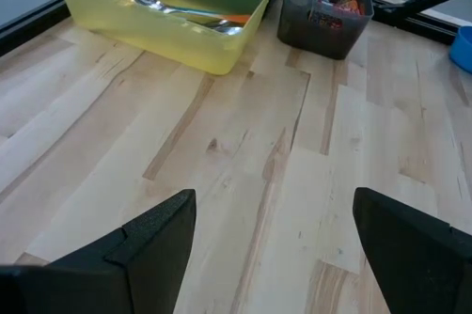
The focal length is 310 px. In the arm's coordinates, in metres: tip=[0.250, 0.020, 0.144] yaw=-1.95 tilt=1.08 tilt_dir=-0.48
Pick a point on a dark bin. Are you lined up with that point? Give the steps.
Dark bin: pixel (326, 40)
Where the gripper would land if it went straight down: (222, 311)
Offset right in the image ≈ 0.138 m
Offset up in the image ≈ 0.388 m
Image right, in the arm's axes = (cos(yaw), sin(yaw)) = (cos(-1.95), sin(-1.95)) = (-0.370, -0.929)
Image up, in the arm's axes = (-sin(yaw), cos(yaw)) = (0.929, -0.370)
Move = offset right * image right + offset up * image up = 0.138 * (-0.370, -0.929) + 0.388 * (0.929, -0.370) = (0.309, -0.272) m
Target = tip + move = (0.250, 0.020) + (0.309, -0.272) = (0.559, -0.252) m
Distance to move = sqrt(0.309^2 + (-0.272)^2) = 0.412 m
Lined up (within 0.02 m)? 0.412 >= 0.02, so no
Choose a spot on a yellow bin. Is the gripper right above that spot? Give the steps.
Yellow bin: pixel (105, 9)
Where the gripper would land if it went straight down: (222, 311)
Offset right in the image ≈ -0.177 m
Offset up in the image ≈ 0.327 m
Image right, in the arm's axes = (cos(yaw), sin(yaw)) = (cos(-1.95), sin(-1.95)) = (-0.370, -0.929)
Image up, in the arm's axes = (-sin(yaw), cos(yaw)) = (0.929, -0.370)
Move = offset right * image right + offset up * image up = -0.177 * (-0.370, -0.929) + 0.327 * (0.929, -0.370) = (0.369, 0.043) m
Target = tip + move = (0.250, 0.020) + (0.369, 0.043) = (0.619, 0.063) m
Distance to move = sqrt(0.369^2 + 0.043^2) = 0.371 m
Lined up (within 0.02 m)? 0.371 >= 0.02, so no
